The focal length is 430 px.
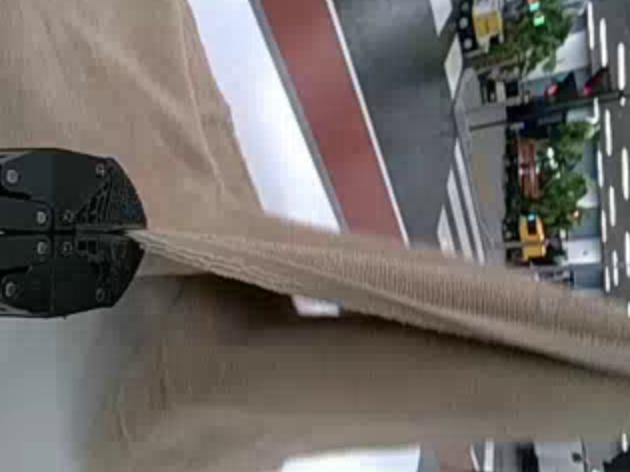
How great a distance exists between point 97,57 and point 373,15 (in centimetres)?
370.5

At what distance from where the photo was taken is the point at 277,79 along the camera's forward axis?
44.5 centimetres

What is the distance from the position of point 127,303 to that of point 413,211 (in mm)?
3707

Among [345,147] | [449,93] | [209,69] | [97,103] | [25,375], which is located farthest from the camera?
[449,93]

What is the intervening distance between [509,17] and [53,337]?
9583 millimetres

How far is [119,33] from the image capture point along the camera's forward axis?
25.0 cm

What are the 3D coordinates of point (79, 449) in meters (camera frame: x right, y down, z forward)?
(-0.127, 0.114, 0.224)

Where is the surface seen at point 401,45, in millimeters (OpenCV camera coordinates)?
(820, -1837, 4186)

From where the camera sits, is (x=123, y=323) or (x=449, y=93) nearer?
(x=123, y=323)

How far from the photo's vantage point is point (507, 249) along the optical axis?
8487 millimetres

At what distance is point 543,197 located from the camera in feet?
28.979

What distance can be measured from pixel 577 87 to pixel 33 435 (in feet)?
24.564

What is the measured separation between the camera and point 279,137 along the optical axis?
437 millimetres

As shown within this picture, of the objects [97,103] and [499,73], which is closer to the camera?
[97,103]

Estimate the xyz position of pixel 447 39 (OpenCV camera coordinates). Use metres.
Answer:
(1.972, -2.963, 6.579)

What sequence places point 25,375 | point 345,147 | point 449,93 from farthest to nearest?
point 449,93
point 345,147
point 25,375

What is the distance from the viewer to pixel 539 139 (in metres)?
8.912

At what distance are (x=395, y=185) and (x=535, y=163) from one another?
6722mm

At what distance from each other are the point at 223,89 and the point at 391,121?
340.5cm

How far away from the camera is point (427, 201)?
4.340 metres

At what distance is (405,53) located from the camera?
4.256m

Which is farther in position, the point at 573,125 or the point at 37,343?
the point at 573,125

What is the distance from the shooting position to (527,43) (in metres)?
7.806
